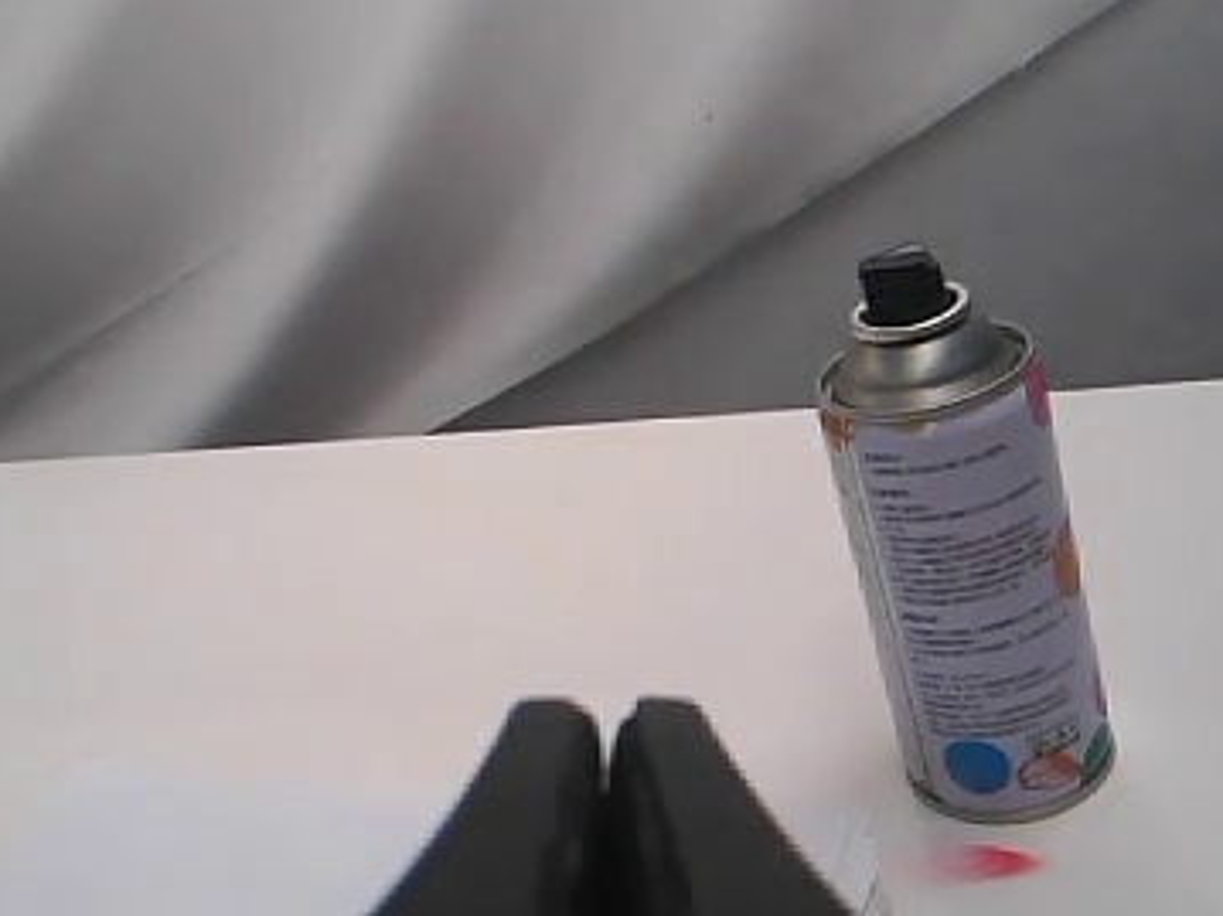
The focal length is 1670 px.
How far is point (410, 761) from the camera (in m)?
0.587
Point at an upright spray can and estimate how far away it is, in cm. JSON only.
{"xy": [965, 583], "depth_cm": 44.6}
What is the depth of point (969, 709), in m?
0.463
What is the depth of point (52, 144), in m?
1.152
